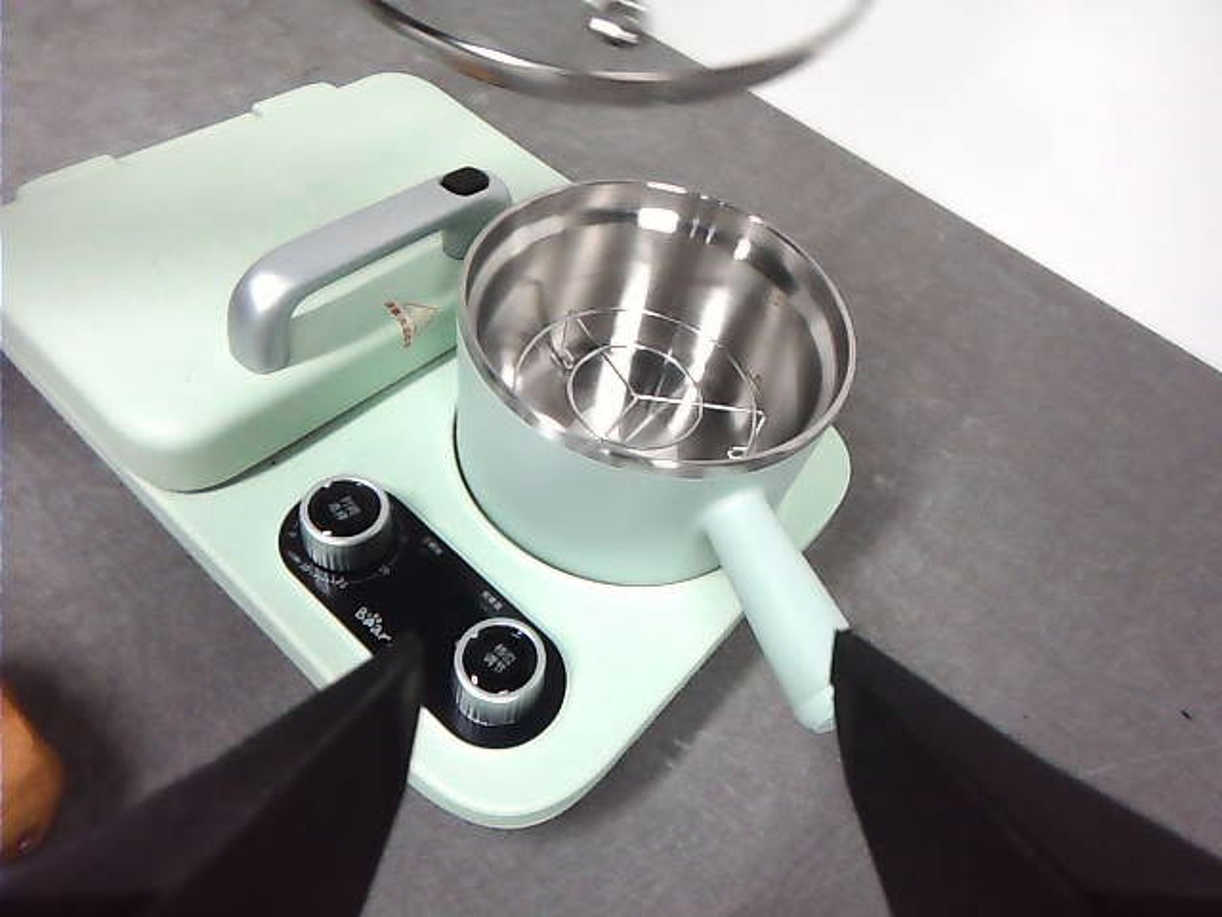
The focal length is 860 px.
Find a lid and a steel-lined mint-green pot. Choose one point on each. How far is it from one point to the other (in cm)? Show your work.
Lid: pixel (128, 249), depth ≈ 37.7 cm
Steel-lined mint-green pot: pixel (655, 348), depth ≈ 39.5 cm
Gap across the image ≈ 23.4 cm
Depth gap = 39.5 − 37.7 = 1.8 cm
Distance = √(gap across the image² + depth gap²) = √(23.4² + 1.8²) = 23.5 cm
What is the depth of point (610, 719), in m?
0.323
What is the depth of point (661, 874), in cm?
34.5
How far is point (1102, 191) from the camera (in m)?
0.603
